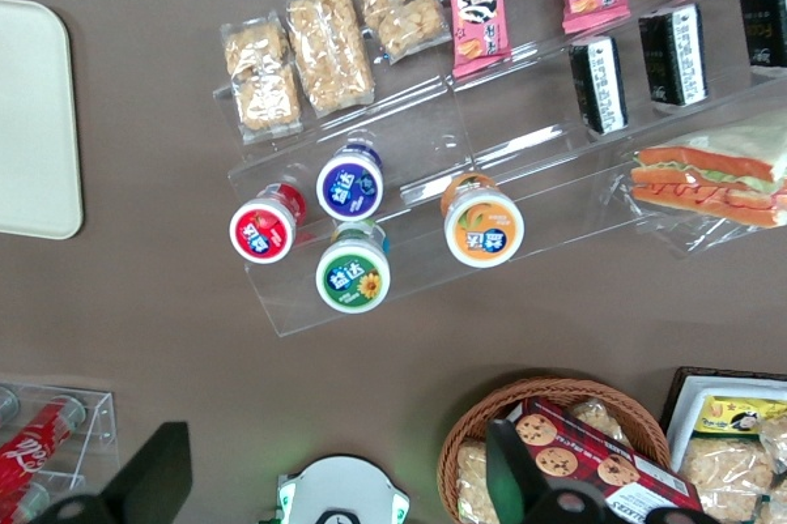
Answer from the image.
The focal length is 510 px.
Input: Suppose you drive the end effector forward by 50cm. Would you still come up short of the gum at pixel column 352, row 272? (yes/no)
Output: No
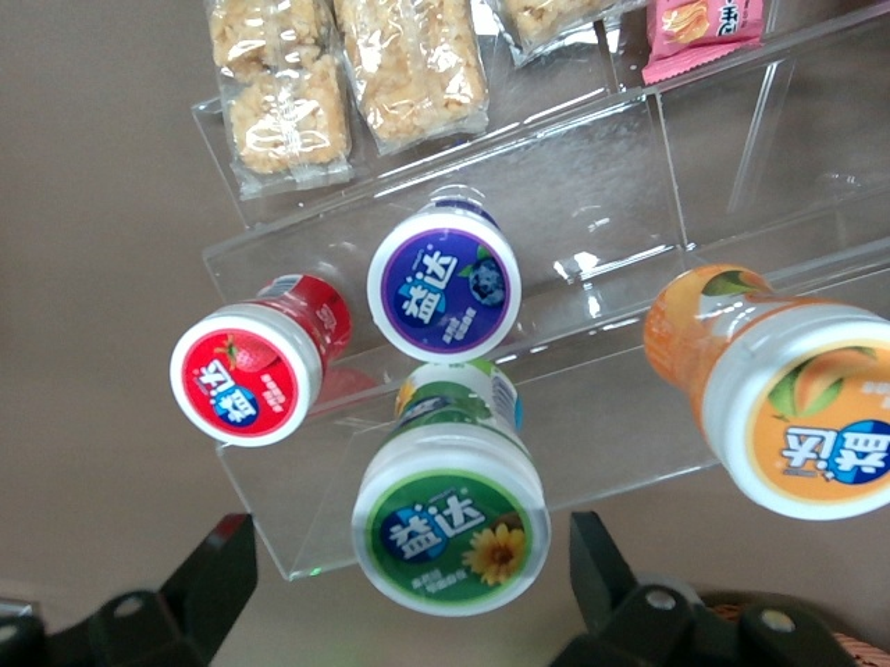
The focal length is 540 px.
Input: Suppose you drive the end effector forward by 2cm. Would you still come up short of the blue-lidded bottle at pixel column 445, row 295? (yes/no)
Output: Yes
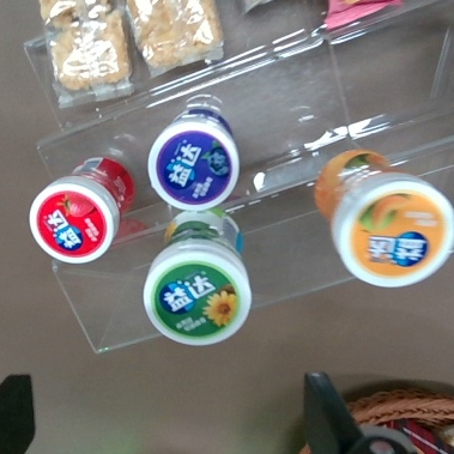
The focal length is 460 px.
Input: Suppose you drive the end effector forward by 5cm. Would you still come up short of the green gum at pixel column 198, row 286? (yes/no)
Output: Yes
